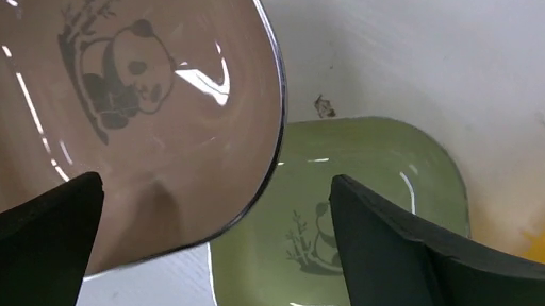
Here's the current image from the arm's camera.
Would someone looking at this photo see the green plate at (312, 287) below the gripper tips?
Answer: Yes
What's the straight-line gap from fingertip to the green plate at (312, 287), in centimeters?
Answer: Approximately 15.5 centimeters
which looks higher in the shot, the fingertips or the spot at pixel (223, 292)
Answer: The fingertips
